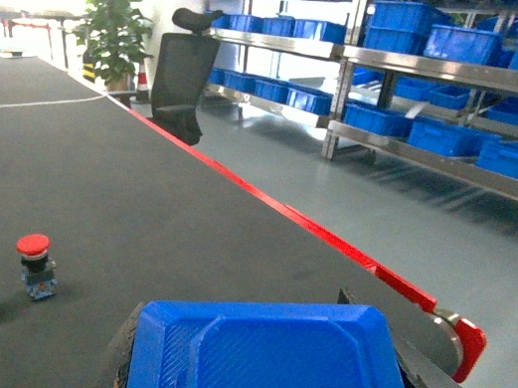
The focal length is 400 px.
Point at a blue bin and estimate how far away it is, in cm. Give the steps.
Position in the image: (456, 44)
Endpoints: (461, 60), (465, 29)
Size in pixels = √((465 − 461)² + (60 − 29)²) = 31 px
Real size ≈ 16.7 cm
Distance = focal length × real size ÷ size in pixels = 400 × 16.7 ÷ 31 = 215.5 cm
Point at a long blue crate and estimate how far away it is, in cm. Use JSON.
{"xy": [415, 17], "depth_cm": 247.0}
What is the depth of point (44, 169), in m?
0.885
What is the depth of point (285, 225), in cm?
72.8
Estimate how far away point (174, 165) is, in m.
0.950
